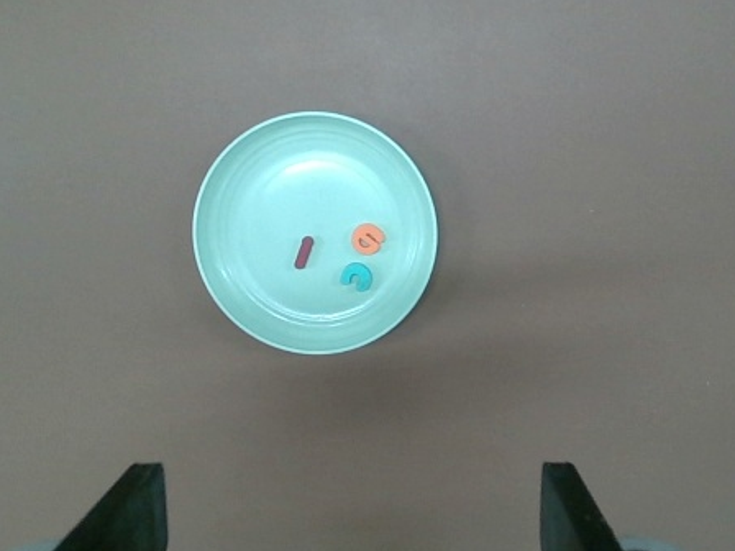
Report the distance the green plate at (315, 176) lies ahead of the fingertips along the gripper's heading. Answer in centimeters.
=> Approx. 36.9 cm
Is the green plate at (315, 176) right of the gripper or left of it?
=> Left
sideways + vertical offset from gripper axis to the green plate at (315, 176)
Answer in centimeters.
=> 5.6 cm left, 8.0 cm up
